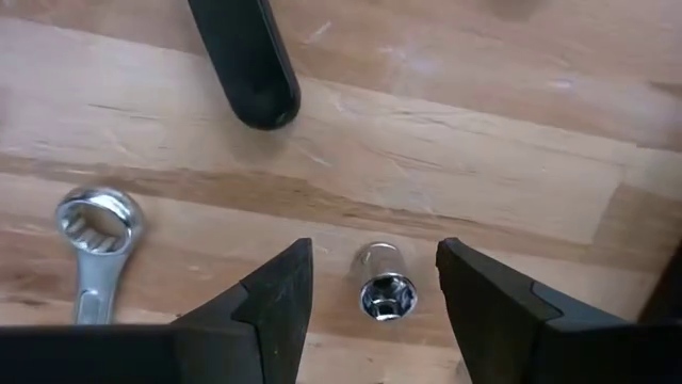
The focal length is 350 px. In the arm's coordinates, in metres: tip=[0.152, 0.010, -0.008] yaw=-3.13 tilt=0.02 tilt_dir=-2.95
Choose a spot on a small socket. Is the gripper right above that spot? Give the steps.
Small socket: at (384, 290)
Spot straight below the gripper: (377, 240)
Error right in the image ≈ 0.001 m
Error up in the image ≈ -0.009 m
Image right, in the arm's axes = (cos(yaw), sin(yaw)) = (cos(-3.13), sin(-3.13)) = (-1.000, -0.012)
Image up, in the arm's axes = (-sin(yaw), cos(yaw)) = (0.012, -1.000)
Move = error right · image right + error up · image up = 0.001 · (-1.000, -0.012) + (-0.009) · (0.012, -1.000) = (-0.001, 0.009) m
Goal = tip + move = (0.152, 0.010) + (-0.001, 0.009) = (0.151, 0.019) m
Length of the move = √((-0.001)² + 0.009²) = 0.009 m
Lined up (within 0.02 m)? 0.009 < 0.02, so yes
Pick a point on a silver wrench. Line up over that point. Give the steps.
Silver wrench: at (97, 240)
Spot straight below the gripper: (377, 240)
Error right in the image ≈ -0.089 m
Error up in the image ≈ 0.004 m
Image right, in the arm's axes = (cos(yaw), sin(yaw)) = (cos(-3.13), sin(-3.13)) = (-1.000, -0.012)
Image up, in the arm's axes = (-sin(yaw), cos(yaw)) = (0.012, -1.000)
Move = error right · image right + error up · image up = -0.089 · (-1.000, -0.012) + 0.004 · (0.012, -1.000) = (0.089, -0.003) m
Goal = tip + move = (0.152, 0.010) + (0.089, -0.003) = (0.241, 0.007) m
Length of the move = √(0.089² + (-0.003)²) = 0.089 m
Lined up before moving (within 0.02 m)? 0.089 ≥ 0.02, so no
